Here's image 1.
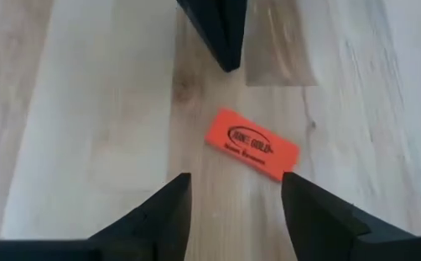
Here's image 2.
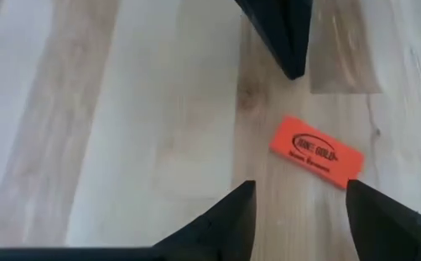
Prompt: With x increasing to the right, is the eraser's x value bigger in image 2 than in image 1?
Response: yes

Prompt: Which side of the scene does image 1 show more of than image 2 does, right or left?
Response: right

